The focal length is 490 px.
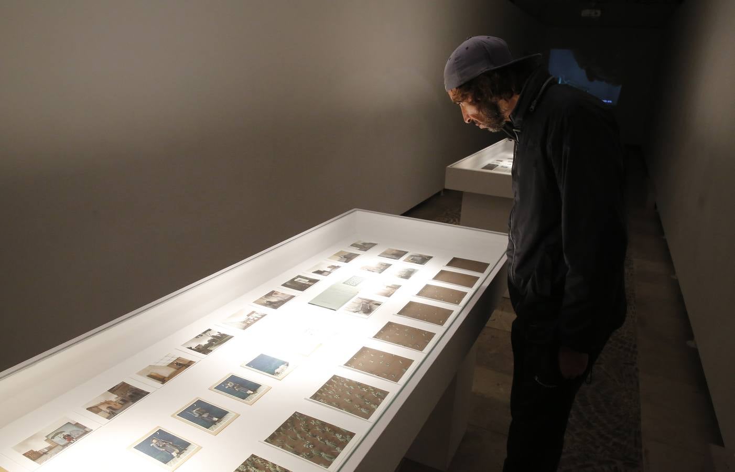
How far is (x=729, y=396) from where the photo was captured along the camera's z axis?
92.6 inches

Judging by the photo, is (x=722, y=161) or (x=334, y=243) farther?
(x=722, y=161)

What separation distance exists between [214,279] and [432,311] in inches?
28.9

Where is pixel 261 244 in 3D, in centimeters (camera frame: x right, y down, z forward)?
(-76, 6, 348)

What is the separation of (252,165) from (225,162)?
0.28 metres

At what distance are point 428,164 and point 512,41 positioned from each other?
5.15 m

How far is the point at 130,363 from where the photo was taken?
4.37 ft

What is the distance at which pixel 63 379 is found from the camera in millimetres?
1194

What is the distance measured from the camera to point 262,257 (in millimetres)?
1834

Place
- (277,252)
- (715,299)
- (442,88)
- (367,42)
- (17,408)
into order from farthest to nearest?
1. (442,88)
2. (367,42)
3. (715,299)
4. (277,252)
5. (17,408)

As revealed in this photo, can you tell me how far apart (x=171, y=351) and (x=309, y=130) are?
2.71 metres

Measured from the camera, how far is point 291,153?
3.64 meters

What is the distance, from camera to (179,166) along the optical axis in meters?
2.67

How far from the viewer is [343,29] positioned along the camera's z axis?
4133mm

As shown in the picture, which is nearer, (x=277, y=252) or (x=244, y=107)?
(x=277, y=252)

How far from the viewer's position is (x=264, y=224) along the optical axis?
11.4 feet

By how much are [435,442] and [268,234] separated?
193 cm

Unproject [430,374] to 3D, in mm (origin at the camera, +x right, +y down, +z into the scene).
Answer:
(170, 376, 1327)

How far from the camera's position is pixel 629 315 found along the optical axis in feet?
12.3

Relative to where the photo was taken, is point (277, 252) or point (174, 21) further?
point (174, 21)

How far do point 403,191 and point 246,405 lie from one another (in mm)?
4954

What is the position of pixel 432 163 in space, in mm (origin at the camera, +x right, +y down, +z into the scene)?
(897, -1006, 6777)

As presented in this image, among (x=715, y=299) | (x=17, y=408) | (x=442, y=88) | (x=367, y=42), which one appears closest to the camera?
(x=17, y=408)
